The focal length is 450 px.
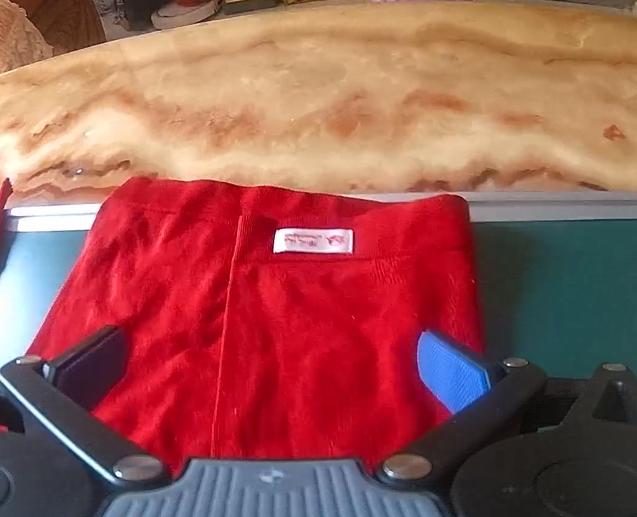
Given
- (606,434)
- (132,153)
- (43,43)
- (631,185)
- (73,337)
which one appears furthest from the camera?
(43,43)

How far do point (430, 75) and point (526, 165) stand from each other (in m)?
0.12

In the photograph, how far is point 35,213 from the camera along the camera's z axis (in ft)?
0.89

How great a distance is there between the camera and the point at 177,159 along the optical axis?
1.010 feet

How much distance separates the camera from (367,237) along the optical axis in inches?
8.49

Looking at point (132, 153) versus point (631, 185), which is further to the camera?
point (132, 153)

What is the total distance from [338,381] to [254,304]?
54 millimetres

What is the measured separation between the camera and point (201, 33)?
1.419 ft

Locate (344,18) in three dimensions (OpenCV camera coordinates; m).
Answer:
(0.030, -0.236, 0.405)

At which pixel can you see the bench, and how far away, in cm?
[331, 97], 32.6 cm

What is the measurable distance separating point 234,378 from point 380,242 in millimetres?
91

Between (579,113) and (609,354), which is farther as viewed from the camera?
(579,113)

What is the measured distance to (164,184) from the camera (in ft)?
0.84

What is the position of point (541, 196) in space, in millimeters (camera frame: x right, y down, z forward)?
(123, -32, 226)

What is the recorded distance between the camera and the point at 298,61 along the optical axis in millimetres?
365

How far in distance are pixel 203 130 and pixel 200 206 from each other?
0.355ft

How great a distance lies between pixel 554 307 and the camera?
0.19m

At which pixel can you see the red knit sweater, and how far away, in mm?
[270,317], 203 mm

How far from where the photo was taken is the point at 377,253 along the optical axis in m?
0.21
